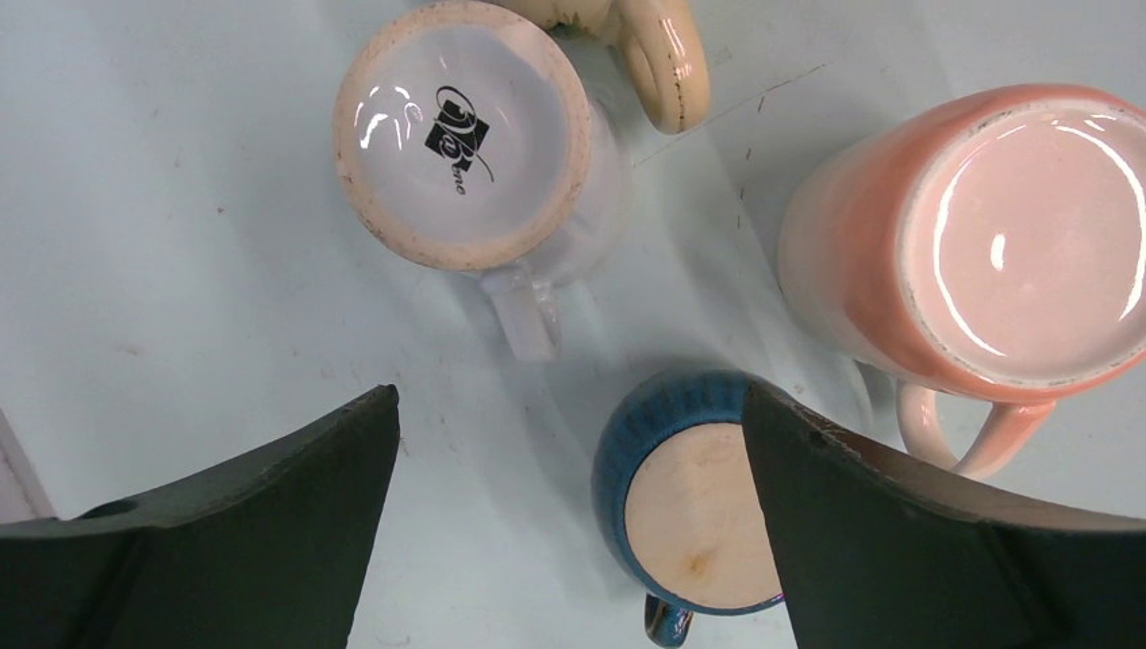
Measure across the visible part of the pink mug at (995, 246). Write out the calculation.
True size: about 8.4 cm
Edges: (902, 125), (1100, 383)
Size in pixels = sqrt((1100 - 902)^2 + (383 - 125)^2) = 325 px
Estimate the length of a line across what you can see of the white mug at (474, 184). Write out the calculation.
True size: about 6.2 cm
Edges: (410, 260), (573, 69)
Size in pixels = sqrt((573 - 410)^2 + (260 - 69)^2) = 251 px
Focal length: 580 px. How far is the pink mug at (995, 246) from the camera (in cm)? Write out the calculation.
Distance from the camera = focal length * true size / size in pixels = 580 * 8.4 / 325 = 15.0 cm
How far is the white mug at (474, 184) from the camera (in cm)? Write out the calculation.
Distance from the camera = focal length * true size / size in pixels = 580 * 6.2 / 251 = 14.3 cm
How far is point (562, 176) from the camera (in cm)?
14.3
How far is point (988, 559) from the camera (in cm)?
6.3
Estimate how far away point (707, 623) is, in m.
0.255
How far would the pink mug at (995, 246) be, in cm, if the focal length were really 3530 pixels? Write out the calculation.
Distance from the camera = focal length * true size / size in pixels = 3530 * 8.4 / 325 = 91.2 cm
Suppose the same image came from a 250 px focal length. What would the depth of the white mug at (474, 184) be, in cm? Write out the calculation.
Distance from the camera = focal length * true size / size in pixels = 250 * 6.2 / 251 = 6.2 cm
